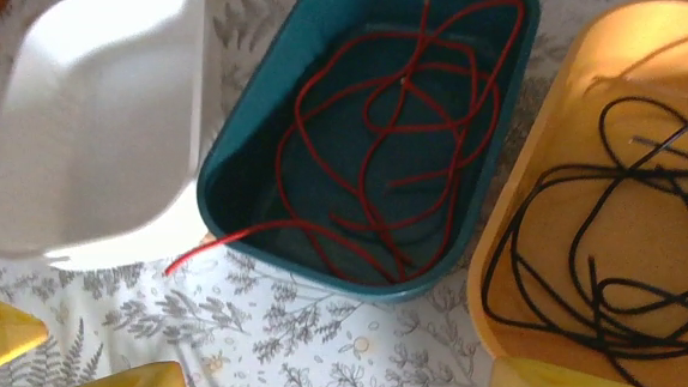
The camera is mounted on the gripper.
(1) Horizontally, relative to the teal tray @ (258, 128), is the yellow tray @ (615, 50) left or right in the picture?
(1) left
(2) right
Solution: (2) right
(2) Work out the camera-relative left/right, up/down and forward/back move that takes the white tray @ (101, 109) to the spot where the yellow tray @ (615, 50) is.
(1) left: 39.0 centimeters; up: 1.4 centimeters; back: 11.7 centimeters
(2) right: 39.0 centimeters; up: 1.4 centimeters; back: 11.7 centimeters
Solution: (2) right: 39.0 centimeters; up: 1.4 centimeters; back: 11.7 centimeters
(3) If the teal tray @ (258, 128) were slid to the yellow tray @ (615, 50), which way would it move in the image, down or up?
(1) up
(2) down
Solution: (1) up
